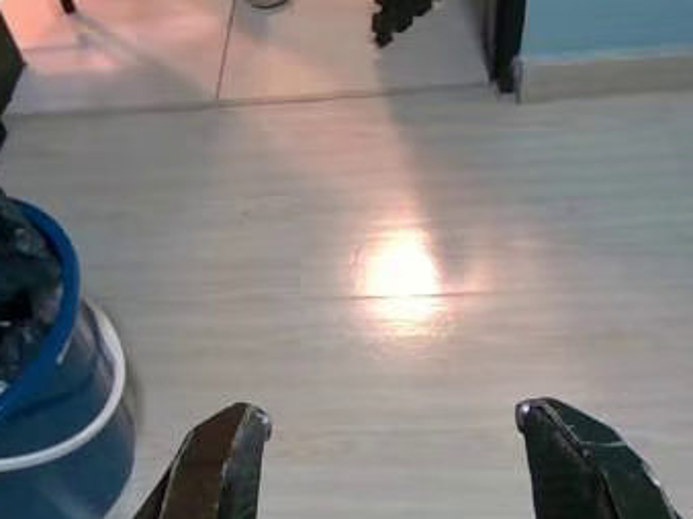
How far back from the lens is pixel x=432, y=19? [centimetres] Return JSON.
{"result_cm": 136.9}
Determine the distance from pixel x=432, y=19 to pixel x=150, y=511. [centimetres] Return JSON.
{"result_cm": 135.6}
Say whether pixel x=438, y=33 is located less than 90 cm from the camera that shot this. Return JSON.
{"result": false}
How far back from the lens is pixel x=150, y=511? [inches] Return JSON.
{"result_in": 3.3}
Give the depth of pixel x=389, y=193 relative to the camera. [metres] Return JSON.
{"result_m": 1.125}
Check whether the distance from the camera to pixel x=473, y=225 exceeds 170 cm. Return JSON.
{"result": false}
